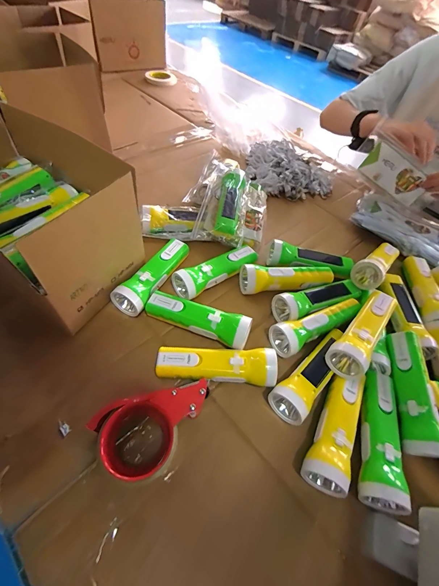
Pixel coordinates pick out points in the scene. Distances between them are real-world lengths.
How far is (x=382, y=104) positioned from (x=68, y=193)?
0.861 meters

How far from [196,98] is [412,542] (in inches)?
49.44

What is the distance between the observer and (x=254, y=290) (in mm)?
499

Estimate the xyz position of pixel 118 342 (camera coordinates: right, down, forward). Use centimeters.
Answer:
(-16.1, 7.9, 45.0)

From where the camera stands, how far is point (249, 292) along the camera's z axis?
50.5cm

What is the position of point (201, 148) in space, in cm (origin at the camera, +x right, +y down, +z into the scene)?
(-5.1, -41.3, 80.6)

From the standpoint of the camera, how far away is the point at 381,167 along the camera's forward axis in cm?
67.4

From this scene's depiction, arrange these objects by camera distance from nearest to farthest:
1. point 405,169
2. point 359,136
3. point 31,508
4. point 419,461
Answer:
point 31,508, point 419,461, point 405,169, point 359,136

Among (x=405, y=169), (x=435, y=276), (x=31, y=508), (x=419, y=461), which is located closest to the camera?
(x=31, y=508)

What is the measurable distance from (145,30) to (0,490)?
1.443 m

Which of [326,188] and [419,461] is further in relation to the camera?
[326,188]

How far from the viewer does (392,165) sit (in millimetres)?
670

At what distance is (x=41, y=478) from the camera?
325 millimetres

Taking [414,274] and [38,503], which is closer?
[38,503]

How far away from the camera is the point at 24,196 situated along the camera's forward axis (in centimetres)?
43.4

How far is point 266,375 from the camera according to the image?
0.391 metres

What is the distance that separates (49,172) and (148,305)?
0.915 feet

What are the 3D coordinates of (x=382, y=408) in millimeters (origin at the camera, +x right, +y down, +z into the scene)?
(225, 159, 389)

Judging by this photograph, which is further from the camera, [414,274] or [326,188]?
[326,188]

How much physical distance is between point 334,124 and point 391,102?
0.151 meters

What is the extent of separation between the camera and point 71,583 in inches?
11.04

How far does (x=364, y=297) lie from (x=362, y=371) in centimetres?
18.2

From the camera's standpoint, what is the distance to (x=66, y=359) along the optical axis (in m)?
0.423
